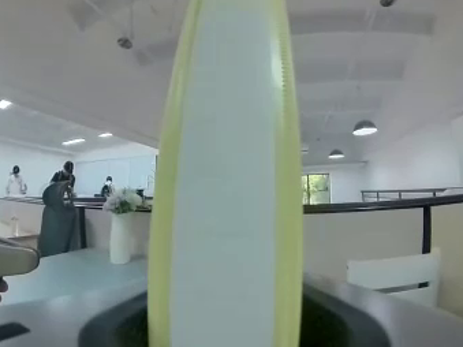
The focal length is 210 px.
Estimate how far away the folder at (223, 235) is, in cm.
6.5
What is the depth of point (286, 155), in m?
0.063
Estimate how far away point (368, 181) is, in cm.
564.2
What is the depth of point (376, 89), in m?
4.004
